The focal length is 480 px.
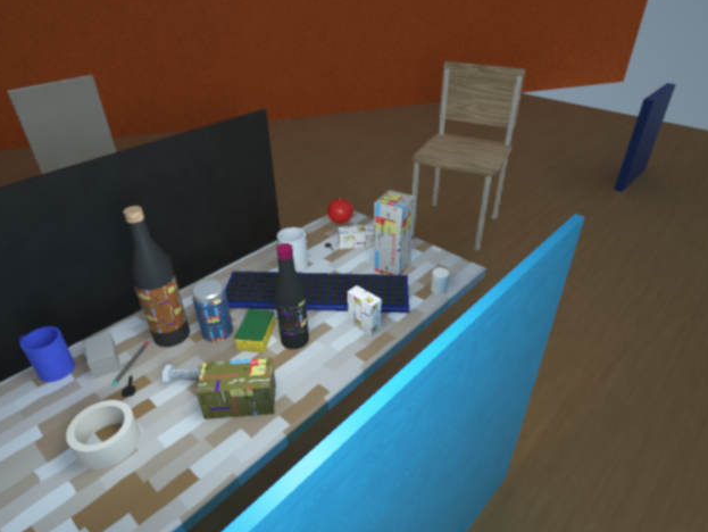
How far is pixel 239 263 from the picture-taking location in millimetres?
1249

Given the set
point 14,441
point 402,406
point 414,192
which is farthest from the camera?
point 414,192

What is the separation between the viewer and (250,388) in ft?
2.677

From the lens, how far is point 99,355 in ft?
3.031

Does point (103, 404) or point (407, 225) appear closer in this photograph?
point (103, 404)

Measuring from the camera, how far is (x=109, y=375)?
0.940 m

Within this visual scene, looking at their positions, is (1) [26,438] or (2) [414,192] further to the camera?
(2) [414,192]

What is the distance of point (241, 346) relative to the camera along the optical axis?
0.979 meters

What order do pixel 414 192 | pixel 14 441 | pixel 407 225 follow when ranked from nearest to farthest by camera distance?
pixel 14 441 → pixel 407 225 → pixel 414 192

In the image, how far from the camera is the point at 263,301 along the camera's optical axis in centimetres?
109.7

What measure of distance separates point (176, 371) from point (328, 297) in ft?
1.180

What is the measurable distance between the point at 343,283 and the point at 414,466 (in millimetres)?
471

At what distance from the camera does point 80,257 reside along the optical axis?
130.8 centimetres

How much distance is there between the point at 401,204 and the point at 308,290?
293 millimetres

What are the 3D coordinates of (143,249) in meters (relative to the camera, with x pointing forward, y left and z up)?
(0.885, 0.385, 0.030)

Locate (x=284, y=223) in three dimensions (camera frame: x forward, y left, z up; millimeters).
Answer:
(2881, 415, 255)

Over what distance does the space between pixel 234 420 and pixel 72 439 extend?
0.252 m

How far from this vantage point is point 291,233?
1.223 metres

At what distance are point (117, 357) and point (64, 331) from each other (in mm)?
522

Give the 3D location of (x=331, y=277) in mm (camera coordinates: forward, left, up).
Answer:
(1163, 55, -29)

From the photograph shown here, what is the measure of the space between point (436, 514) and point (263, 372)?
0.532m

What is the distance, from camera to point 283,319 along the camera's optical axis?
0.948 m

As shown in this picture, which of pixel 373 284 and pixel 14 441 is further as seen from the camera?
pixel 373 284
